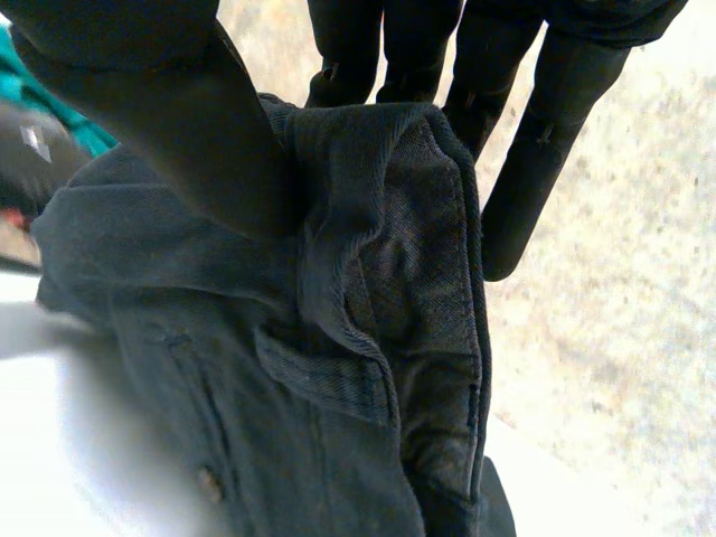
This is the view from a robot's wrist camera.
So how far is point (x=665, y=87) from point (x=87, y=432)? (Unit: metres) 0.768 metres.
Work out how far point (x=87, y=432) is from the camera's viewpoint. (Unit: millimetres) 325 millimetres.
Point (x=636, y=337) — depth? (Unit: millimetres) 628 millimetres.
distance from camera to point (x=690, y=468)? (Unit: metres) 0.609 metres.
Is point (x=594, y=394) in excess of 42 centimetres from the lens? Yes.
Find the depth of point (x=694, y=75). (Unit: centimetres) 58.0 centimetres.
